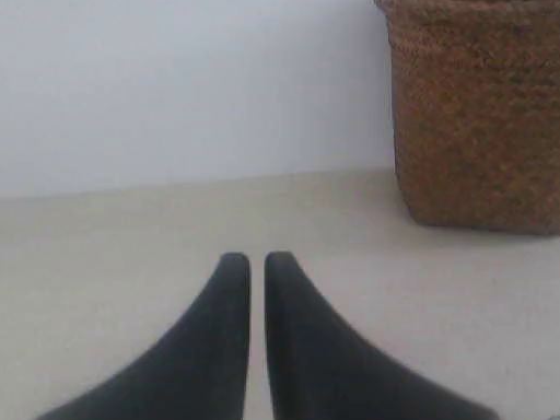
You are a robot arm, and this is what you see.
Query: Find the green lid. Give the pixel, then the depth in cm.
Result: This photo doesn't show any green lid.
Query: The spot at pixel <228, 100> to the spot at pixel <137, 209>, how far? Answer in cm. Tell me briefly.
Result: That's roughly 17.0 centimetres.
Query: Depth estimate for the spot at pixel <496, 240>, please. Answer in cm. Tell me briefly.
Result: About 54.3 centimetres.
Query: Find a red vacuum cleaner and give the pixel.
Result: This photo doesn't show any red vacuum cleaner.
